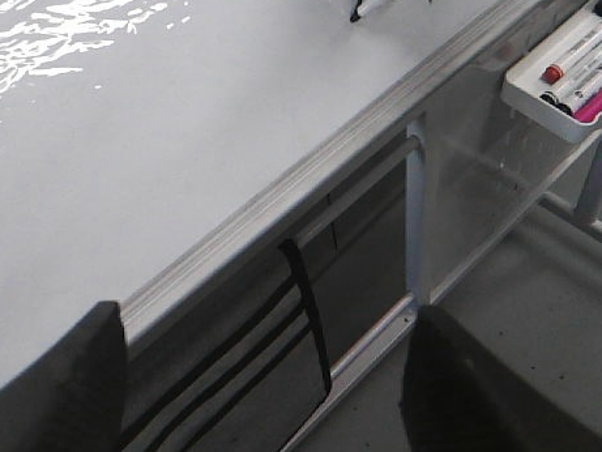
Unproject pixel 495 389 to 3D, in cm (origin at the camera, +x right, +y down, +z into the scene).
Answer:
(2.5, 2.1, 8.8)

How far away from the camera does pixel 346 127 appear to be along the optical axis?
14.53 inches

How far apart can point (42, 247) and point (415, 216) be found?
1.229 ft

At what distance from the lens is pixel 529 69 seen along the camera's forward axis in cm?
56.3

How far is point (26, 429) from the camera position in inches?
2.89

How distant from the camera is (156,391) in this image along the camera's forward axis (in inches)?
17.05

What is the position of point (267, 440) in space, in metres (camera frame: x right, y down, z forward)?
(-0.032, 0.198, 0.621)

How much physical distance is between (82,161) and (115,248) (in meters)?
0.046

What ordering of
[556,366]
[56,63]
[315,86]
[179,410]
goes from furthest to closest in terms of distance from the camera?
[556,366] > [179,410] > [315,86] > [56,63]

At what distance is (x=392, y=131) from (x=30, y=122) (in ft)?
0.689

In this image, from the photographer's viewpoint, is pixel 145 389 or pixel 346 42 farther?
pixel 145 389

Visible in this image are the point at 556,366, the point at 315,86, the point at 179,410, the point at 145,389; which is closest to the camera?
the point at 315,86

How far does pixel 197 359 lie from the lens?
1.471ft

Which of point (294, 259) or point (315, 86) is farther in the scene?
point (294, 259)

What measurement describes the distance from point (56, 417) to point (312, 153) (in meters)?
0.291

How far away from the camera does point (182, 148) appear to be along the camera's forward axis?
0.322m

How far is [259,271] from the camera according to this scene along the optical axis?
44.9cm

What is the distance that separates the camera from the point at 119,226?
1.025ft

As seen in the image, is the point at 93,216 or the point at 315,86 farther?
the point at 315,86

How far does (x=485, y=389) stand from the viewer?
0.087 meters

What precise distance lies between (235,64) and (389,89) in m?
0.100

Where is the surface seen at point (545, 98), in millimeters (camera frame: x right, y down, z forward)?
(205, -108, 550)

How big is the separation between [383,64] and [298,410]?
37.9 cm
